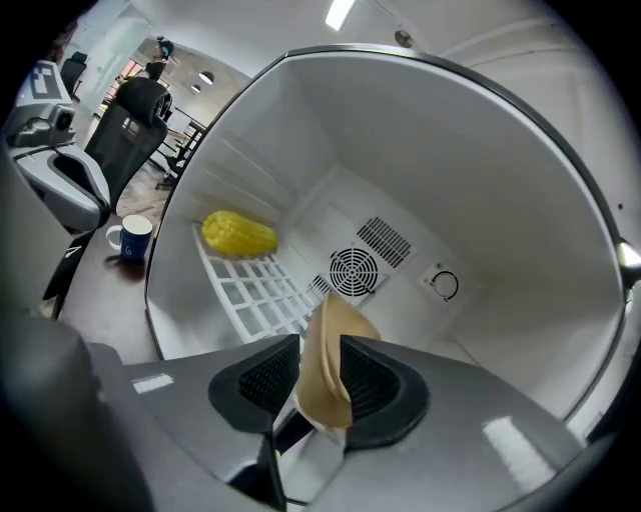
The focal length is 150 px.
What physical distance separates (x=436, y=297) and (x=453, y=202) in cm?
16.1

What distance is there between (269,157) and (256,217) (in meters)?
0.106

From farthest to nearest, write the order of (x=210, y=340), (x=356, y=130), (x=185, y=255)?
1. (x=210, y=340)
2. (x=185, y=255)
3. (x=356, y=130)

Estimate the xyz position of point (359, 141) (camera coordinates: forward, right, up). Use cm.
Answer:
(16.8, 5.1, 15.4)

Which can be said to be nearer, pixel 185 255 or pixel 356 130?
pixel 356 130

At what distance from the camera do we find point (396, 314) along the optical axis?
0.766 ft

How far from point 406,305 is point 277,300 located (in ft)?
0.676

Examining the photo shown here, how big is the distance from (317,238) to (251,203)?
13.5cm

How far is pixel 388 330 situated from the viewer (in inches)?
9.24

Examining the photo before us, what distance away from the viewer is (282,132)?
0.556 ft

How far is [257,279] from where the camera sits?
0.196 m

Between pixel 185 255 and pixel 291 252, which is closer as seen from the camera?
pixel 185 255

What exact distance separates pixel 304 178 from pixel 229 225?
0.172 meters

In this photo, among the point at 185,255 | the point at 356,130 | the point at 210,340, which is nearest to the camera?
the point at 356,130

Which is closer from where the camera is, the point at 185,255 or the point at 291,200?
the point at 185,255

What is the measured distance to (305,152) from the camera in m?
0.217

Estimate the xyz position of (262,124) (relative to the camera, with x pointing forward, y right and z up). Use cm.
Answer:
(14.5, -7.1, 16.6)

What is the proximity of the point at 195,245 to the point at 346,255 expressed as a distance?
25.3 cm

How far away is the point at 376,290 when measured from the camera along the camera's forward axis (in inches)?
9.78

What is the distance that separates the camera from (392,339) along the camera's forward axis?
230mm

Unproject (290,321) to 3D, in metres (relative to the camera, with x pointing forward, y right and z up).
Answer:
(0.184, -0.038, -0.082)

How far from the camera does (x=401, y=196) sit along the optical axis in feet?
0.679

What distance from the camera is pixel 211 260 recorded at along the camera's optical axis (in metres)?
0.154
